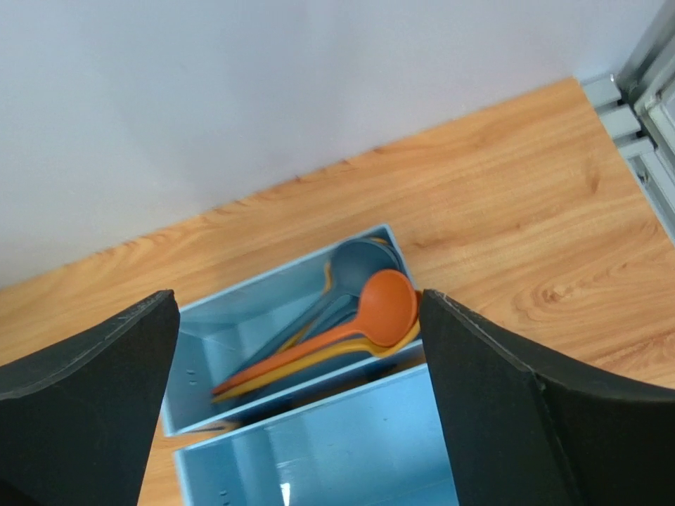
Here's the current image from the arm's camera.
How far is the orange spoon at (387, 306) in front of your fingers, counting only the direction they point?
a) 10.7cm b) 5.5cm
b) 5.5cm

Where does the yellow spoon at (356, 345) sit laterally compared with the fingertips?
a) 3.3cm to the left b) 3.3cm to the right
b) 3.3cm to the right

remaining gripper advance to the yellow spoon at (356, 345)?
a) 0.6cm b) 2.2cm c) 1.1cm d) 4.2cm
d) 4.2cm

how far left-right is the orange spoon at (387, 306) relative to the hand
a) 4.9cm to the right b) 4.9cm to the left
a) 4.9cm to the right

